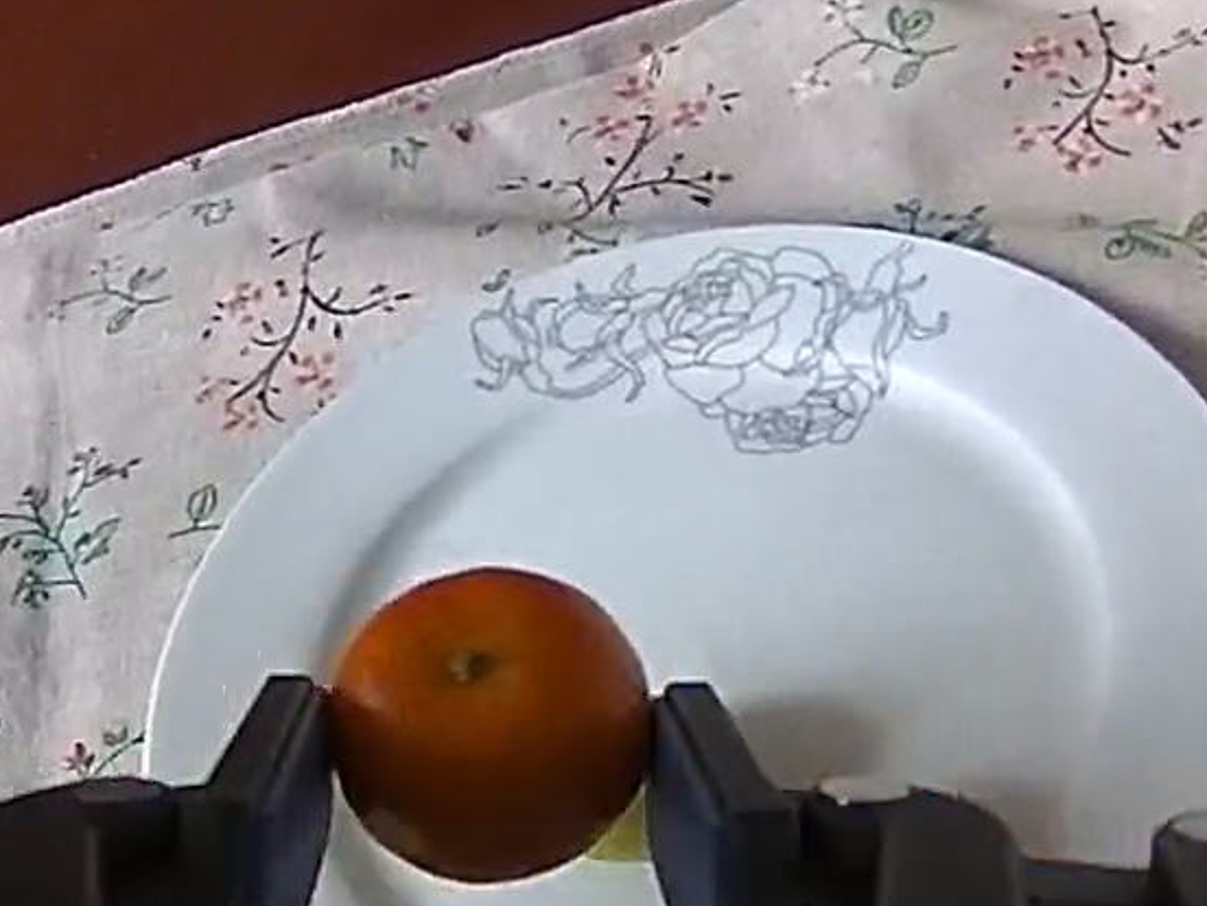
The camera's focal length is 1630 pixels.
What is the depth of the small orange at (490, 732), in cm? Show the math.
True size ≈ 2.8 cm
Edges: (490, 567), (490, 880)
Apparent size = 880 - 567 = 313 px
Distance from the camera = focal length * true size / apparent size = 1630 * 2.8 / 313 = 14.6 cm
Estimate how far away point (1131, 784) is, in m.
0.23
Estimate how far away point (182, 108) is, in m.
0.43
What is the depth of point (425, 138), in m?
0.42
